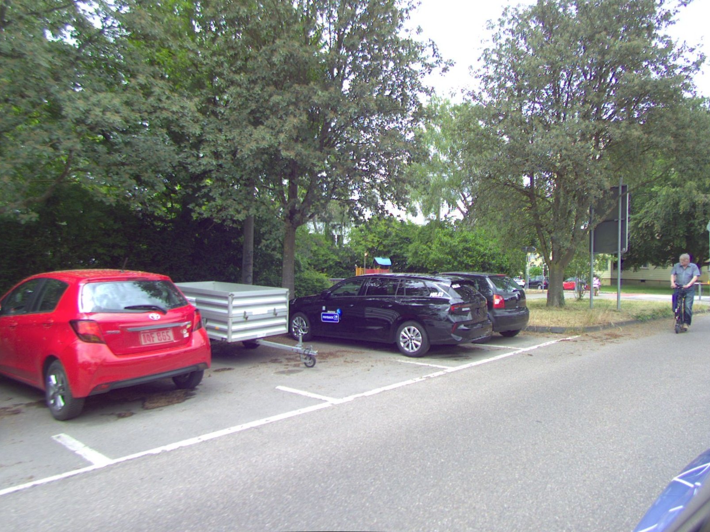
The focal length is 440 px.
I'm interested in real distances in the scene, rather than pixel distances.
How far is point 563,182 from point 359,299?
7159mm

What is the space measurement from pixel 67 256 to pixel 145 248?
82.2 inches

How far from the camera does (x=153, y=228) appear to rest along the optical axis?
45.6ft

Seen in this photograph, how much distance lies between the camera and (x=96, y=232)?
12.4 m

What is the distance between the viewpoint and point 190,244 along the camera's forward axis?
561 inches

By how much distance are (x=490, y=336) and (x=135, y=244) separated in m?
10.6

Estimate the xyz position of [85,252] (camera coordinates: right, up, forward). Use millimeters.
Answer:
(-7849, 368, 12461)

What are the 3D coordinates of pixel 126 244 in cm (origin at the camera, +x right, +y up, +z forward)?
(-685, 63, 1289)

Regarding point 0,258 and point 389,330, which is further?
point 0,258

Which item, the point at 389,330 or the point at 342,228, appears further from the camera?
the point at 342,228

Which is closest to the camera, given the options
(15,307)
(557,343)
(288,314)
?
(15,307)

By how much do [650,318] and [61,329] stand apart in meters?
14.5

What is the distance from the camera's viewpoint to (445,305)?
752cm

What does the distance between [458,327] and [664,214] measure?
4211cm

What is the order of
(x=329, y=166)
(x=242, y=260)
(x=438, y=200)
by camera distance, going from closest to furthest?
(x=329, y=166), (x=242, y=260), (x=438, y=200)

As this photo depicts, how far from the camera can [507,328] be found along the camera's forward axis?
909 cm

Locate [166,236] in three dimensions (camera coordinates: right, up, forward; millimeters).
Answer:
(-6116, 916, 13972)

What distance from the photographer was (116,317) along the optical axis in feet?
14.9

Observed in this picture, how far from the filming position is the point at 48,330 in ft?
15.0

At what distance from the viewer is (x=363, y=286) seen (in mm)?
8672

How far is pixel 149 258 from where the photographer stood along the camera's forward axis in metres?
13.9

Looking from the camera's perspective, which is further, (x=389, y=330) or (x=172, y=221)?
(x=172, y=221)

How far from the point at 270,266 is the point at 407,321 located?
386 inches
